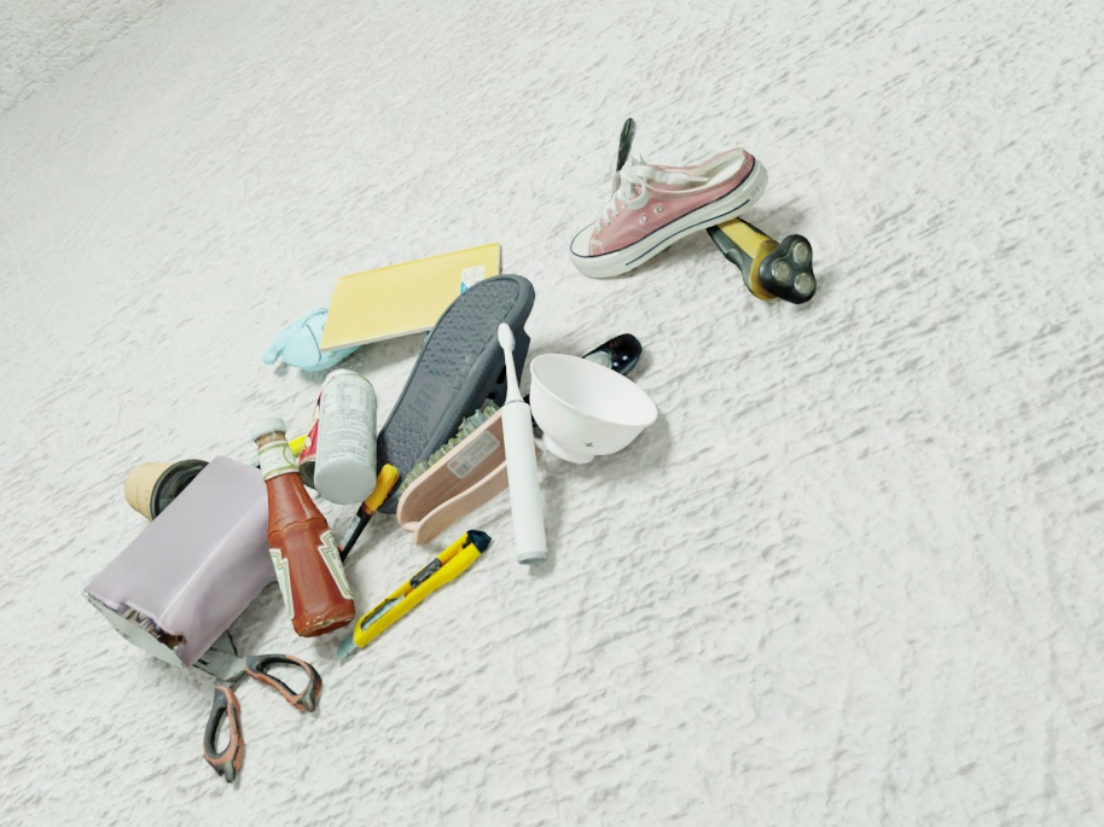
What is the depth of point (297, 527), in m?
0.993
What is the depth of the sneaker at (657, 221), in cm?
109.8
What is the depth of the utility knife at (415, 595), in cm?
98.6
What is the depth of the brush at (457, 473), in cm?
101.5
